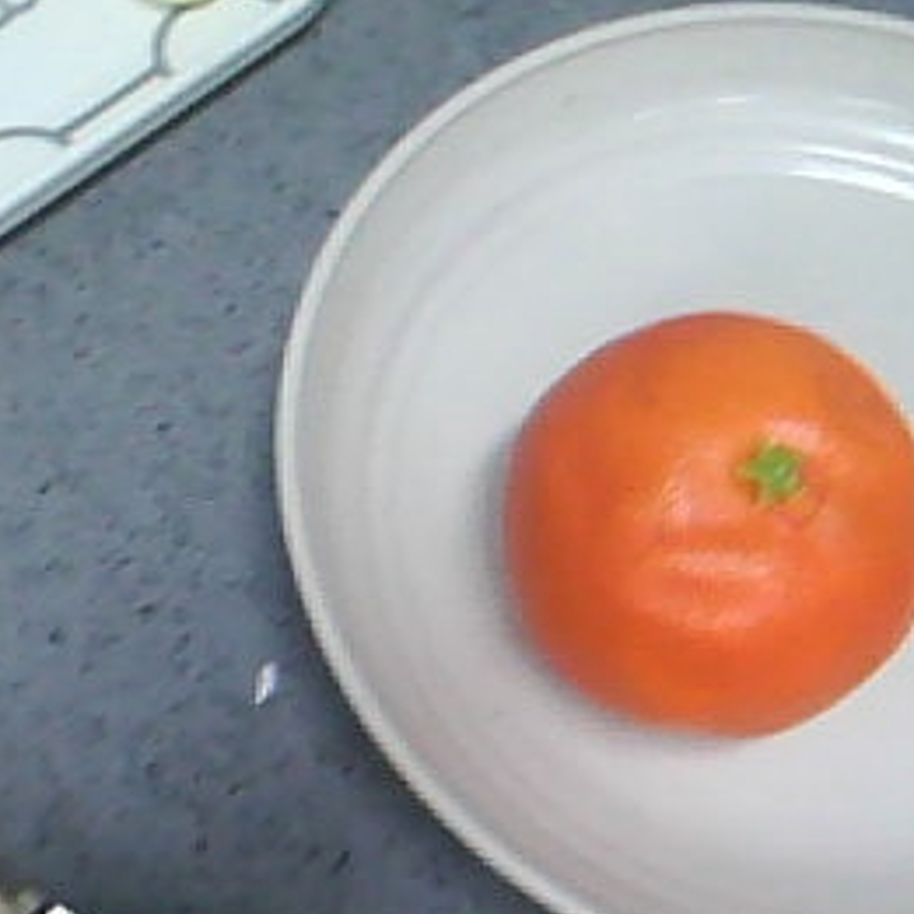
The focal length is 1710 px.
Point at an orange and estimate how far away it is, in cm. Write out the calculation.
Pixel: (723, 527)
Edges: (723, 313), (723, 733)
Size in pixels = 733 − 313 = 420 px
Real size ≈ 6.7 cm
Depth = focal length × real size / size in pixels = 1710 × 6.7 / 420 = 27.3 cm
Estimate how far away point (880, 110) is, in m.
0.347
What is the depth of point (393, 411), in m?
0.317
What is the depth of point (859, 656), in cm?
27.1
